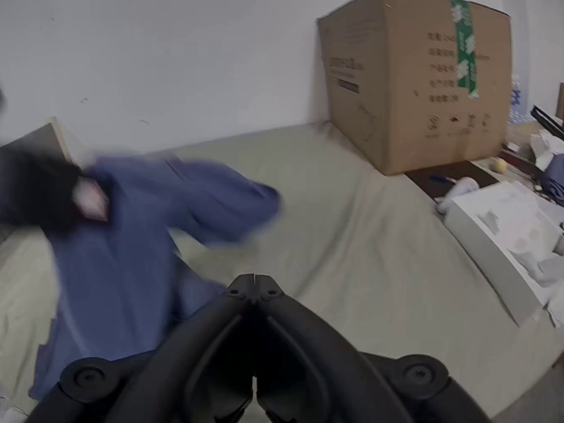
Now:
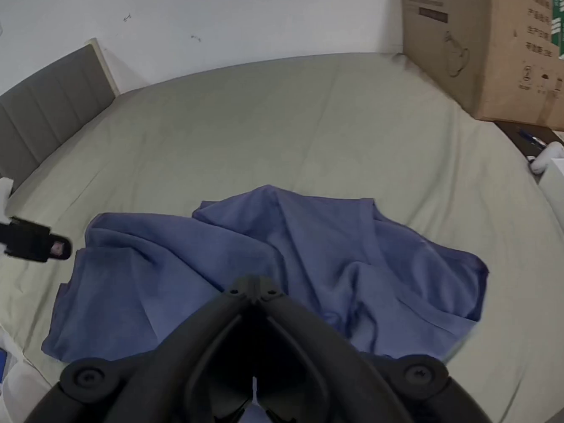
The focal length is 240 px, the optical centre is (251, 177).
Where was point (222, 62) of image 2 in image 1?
[168, 144]
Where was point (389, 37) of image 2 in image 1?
[316, 108]
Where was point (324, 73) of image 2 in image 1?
[254, 153]
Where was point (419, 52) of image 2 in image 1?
[341, 119]
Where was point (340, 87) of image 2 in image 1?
[264, 167]
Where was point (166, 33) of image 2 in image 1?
[118, 116]
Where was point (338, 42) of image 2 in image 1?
[270, 118]
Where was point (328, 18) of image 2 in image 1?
[260, 97]
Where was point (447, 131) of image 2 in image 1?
[354, 196]
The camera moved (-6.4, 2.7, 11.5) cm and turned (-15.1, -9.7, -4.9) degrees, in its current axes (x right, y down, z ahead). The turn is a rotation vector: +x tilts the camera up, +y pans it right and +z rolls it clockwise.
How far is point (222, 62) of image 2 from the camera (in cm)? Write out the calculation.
Same point in image 1: (168, 144)
Lens distortion: too large to triangulate
Depth by eye ≈ 105.7 cm
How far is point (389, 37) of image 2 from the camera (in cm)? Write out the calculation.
Same point in image 1: (316, 108)
Lens distortion: too large to triangulate
Depth by eye ≈ 81.3 cm
